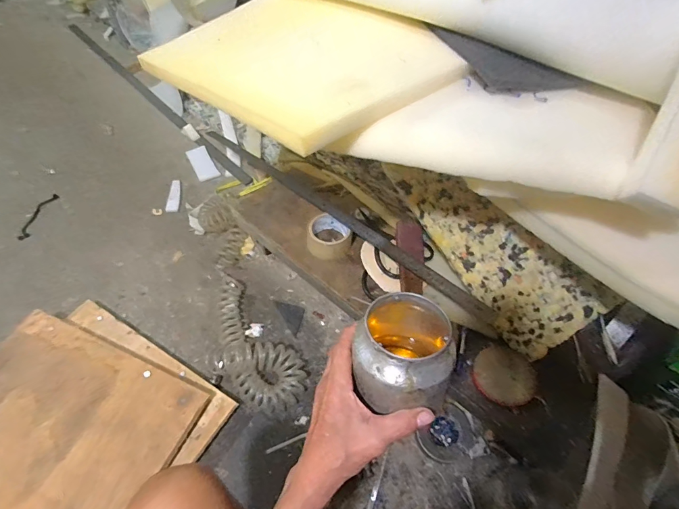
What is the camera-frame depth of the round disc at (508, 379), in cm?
65.0
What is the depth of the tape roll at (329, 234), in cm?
81.4
